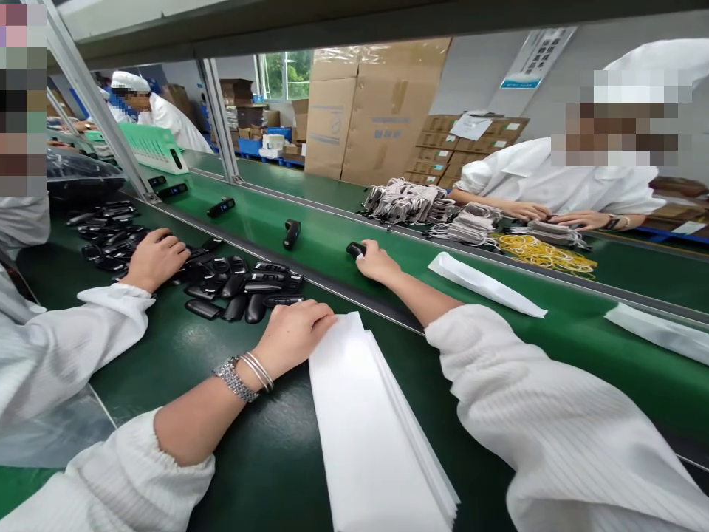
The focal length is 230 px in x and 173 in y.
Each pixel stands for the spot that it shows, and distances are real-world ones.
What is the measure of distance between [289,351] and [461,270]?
403 mm

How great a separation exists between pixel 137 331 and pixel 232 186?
909mm

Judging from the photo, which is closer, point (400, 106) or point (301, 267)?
point (301, 267)

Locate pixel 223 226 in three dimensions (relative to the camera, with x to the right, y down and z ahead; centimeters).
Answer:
(-36.2, -14.8, 59.4)

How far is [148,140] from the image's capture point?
0.869 m

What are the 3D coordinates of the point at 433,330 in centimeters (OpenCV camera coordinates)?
(9.6, 10.8, 31.7)

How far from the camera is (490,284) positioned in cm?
50.0

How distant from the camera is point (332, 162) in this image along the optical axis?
1.117 m

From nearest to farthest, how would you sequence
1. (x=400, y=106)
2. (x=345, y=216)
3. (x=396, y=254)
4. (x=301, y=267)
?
(x=301, y=267) < (x=396, y=254) < (x=345, y=216) < (x=400, y=106)

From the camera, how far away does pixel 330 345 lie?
0.303 metres

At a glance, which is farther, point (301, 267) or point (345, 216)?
point (345, 216)

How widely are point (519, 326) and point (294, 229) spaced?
53.6 centimetres

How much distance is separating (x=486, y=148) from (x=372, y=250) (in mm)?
2875

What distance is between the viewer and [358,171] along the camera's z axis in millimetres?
1137

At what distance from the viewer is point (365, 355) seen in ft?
1.046

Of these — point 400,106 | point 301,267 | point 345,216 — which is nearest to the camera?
point 301,267

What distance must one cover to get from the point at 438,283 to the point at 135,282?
0.574m

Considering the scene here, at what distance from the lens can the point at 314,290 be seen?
42.7 cm

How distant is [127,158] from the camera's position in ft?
1.819

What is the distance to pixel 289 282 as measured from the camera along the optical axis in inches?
16.77

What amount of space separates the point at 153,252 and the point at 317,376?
1.244ft

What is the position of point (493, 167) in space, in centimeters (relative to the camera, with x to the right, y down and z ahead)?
(47.5, -45.8, 93.0)
